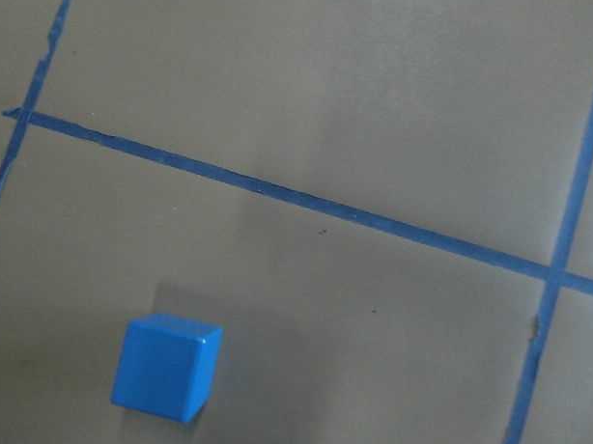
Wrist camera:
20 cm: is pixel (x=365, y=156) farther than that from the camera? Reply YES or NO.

YES

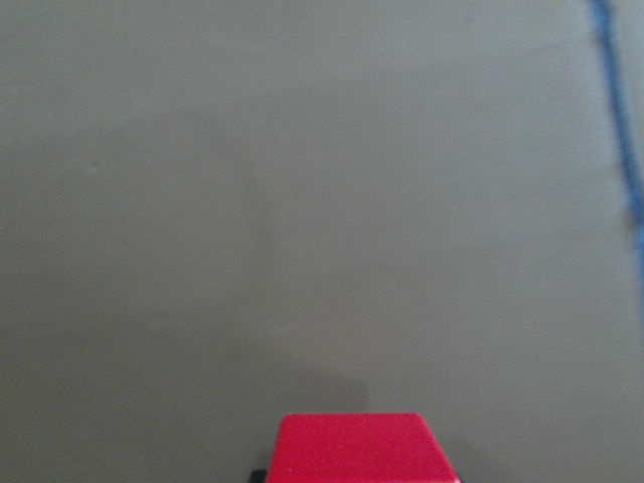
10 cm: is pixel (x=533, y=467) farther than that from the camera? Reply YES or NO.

YES

